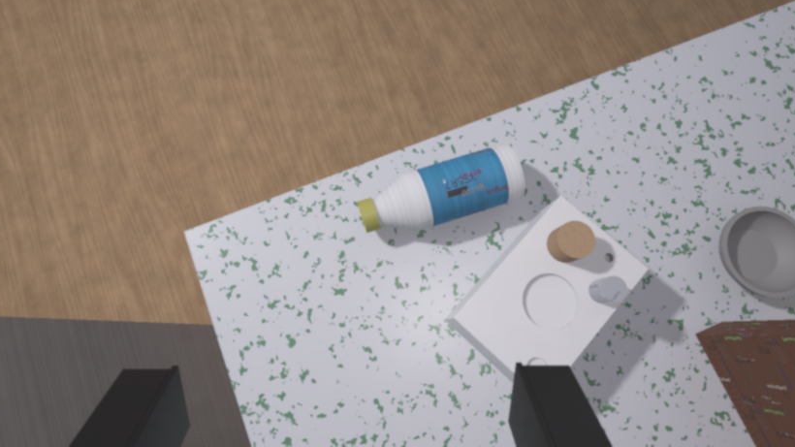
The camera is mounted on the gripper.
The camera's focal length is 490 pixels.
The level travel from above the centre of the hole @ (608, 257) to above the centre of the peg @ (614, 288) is 2.9 centimeters.
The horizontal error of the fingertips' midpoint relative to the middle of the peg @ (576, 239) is 18.0 centimeters.
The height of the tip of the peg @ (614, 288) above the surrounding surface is 2.5 centimeters.
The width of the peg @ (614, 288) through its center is 1.9 centimeters.
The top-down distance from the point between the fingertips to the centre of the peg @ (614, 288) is 19.1 centimeters.
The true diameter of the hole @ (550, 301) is 4.5 centimeters.
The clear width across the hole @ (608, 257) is 0.8 centimeters.
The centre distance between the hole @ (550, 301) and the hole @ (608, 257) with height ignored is 6.2 centimeters.
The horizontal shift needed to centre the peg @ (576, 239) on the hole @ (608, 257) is 3.7 centimeters.
